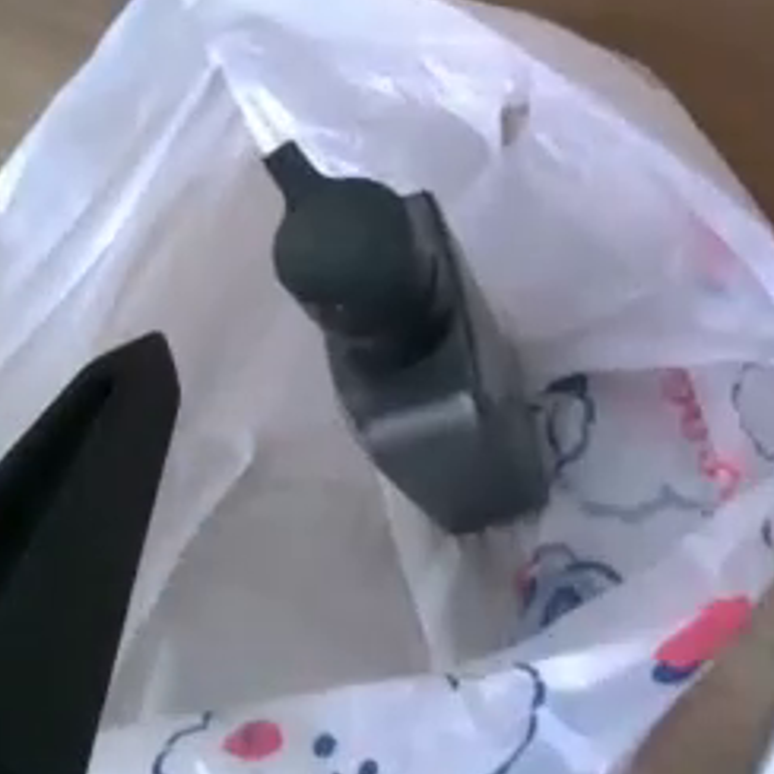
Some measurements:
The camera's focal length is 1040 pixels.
What distance is the bag from the camera at (centimeters)? 23.6 cm
Quick check: width of the black pump bottle (centimeters)? 4.0 cm
